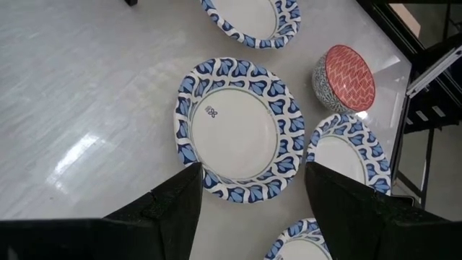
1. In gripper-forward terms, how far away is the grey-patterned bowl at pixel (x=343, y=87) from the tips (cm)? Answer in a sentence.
The along-axis distance from the fingertips to the grey-patterned bowl at pixel (x=343, y=87) works out to 28.6cm.
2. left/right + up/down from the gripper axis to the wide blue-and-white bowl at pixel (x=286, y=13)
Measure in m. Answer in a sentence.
In the gripper's frame, pointing the fingers straight at the wide blue-and-white bowl at pixel (x=286, y=13) calls for a shift of 0.080m right and 0.112m up.
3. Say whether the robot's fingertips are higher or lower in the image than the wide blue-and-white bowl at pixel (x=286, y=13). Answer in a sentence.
In the image, the robot's fingertips appear lower than the wide blue-and-white bowl at pixel (x=286, y=13).
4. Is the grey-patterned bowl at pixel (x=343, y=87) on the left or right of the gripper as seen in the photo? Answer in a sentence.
With respect to the fingers, the grey-patterned bowl at pixel (x=343, y=87) is located on the right.
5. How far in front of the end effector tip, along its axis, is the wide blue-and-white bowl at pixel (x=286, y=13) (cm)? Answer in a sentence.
The approach-axis offset between the TCP and the wide blue-and-white bowl at pixel (x=286, y=13) is 35.0cm.
